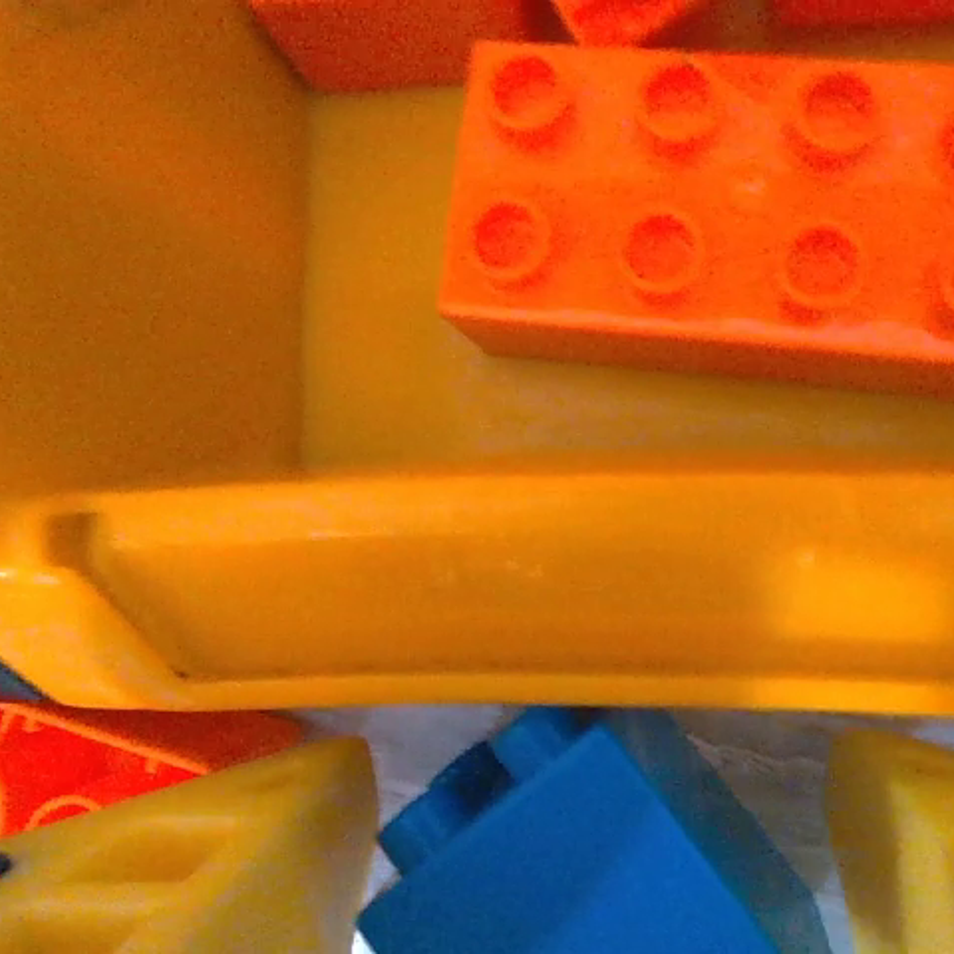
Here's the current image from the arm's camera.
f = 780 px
A vertical line sweeps across the photo from left to right. Which does it reach last, the orange brick at <750, 219> or the blue brick at <551, 885>?
the orange brick
If a box is put right beside the orange brick at <750, 219> on its left-hand side in the picture, is it horizontally closer to the blue brick at <551, 885> than the orange brick at <750, 219> is?
yes
Going from the bottom of the image toward the top, which do you get to later: the orange brick at <750, 219> or the blue brick at <551, 885>?
the orange brick
If this photo were flipped upside down, would the orange brick at <750, 219> appear above the blue brick at <551, 885>?
no
